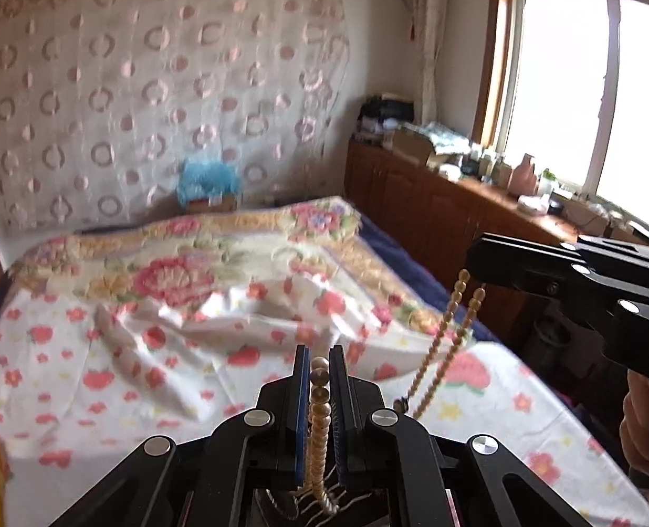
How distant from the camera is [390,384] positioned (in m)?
0.364

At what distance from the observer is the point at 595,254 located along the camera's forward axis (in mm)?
117

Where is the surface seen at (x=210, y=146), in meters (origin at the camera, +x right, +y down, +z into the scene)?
(-0.683, -0.711, 1.779)

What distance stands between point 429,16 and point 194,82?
1498 mm

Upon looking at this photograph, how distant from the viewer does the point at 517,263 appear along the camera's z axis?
0.354 feet

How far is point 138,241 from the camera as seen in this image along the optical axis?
107.9cm

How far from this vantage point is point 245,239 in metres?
1.187

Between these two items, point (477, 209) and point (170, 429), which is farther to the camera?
point (477, 209)

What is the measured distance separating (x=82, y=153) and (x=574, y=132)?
2.716 metres

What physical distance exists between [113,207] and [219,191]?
67.1 cm

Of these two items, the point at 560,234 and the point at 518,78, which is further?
the point at 518,78

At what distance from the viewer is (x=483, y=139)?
1700 mm

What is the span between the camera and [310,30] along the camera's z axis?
5.284 ft

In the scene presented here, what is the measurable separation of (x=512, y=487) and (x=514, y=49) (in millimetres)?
2229

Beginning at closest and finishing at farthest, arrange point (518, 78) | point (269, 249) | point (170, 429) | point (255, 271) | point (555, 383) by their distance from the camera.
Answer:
1. point (170, 429)
2. point (255, 271)
3. point (269, 249)
4. point (555, 383)
5. point (518, 78)

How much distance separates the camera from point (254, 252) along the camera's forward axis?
1.114 meters

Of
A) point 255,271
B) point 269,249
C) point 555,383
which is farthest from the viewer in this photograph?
point 555,383

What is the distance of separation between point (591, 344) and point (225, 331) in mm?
1655

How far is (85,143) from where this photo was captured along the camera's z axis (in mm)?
1345

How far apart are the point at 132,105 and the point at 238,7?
2.685 feet

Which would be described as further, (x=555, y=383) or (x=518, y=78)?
(x=518, y=78)

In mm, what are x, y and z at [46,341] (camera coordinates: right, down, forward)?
(-699, 189, 571)

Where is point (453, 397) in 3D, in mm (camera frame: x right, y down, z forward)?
(160, 164, 350)
